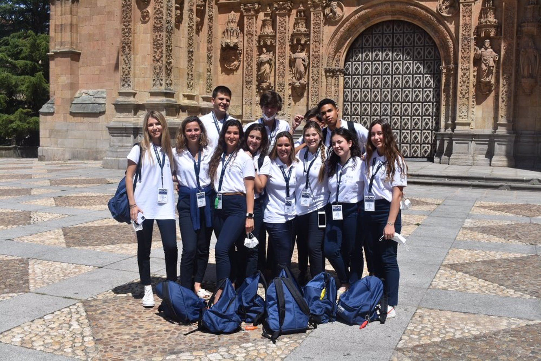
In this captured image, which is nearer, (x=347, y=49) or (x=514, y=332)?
(x=514, y=332)

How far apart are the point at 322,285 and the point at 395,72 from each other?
15.4m

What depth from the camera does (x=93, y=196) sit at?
37.2 ft

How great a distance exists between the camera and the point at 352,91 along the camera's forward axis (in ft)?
64.4

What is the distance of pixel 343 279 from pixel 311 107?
14.5 metres

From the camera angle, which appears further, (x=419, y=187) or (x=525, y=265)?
(x=419, y=187)

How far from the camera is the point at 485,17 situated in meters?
17.2

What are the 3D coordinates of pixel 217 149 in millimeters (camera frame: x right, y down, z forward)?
(-468, -276, 5074)

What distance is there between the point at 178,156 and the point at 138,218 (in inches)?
26.8

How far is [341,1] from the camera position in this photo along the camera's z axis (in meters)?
19.1

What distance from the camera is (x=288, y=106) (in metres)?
19.8

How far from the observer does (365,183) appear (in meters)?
4.93

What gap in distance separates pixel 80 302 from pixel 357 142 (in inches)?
110

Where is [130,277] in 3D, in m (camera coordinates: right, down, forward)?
(-1.40, 0.97, 5.72)

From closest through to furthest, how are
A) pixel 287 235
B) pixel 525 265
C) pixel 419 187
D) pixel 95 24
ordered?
pixel 287 235
pixel 525 265
pixel 419 187
pixel 95 24

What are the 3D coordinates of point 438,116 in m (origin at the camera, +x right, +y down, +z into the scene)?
(5.45, -2.08, 18.56)

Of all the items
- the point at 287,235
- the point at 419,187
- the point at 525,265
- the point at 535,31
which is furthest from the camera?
the point at 535,31

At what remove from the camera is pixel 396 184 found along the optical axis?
473 cm

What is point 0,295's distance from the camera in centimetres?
510

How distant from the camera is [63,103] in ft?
67.1

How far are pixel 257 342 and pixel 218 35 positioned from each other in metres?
17.6

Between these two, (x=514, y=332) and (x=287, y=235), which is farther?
(x=287, y=235)

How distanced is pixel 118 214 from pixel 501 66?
1519 centimetres
